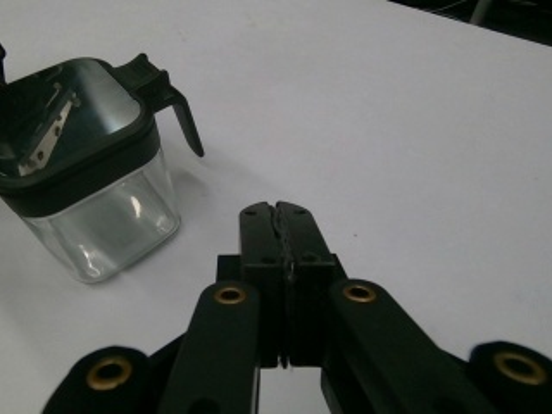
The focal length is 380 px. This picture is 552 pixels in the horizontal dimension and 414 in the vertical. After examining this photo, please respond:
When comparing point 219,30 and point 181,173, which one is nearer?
point 181,173

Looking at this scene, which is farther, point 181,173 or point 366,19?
point 366,19

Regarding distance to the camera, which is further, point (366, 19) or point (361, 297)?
point (366, 19)

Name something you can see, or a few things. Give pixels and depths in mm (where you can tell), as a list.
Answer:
- dark lid (61, 118): 162 mm
- latch (173, 95)

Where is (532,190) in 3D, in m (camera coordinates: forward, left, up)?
(0.259, -0.166, 0.011)

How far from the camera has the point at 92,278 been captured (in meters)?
0.197

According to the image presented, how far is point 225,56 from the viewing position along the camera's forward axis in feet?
1.132

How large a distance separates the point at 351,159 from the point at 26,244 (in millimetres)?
220

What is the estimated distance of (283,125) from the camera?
11.43 inches

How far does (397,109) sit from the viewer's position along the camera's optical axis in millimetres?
305

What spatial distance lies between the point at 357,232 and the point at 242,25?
263 mm

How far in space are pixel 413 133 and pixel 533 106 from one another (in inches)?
4.17

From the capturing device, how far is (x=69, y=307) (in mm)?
195

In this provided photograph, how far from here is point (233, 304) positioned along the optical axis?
0.068 metres

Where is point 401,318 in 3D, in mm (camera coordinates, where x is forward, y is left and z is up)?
(66, -21, -19)

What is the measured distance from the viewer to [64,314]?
193mm

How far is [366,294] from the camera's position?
74 mm

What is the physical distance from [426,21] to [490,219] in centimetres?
24.3
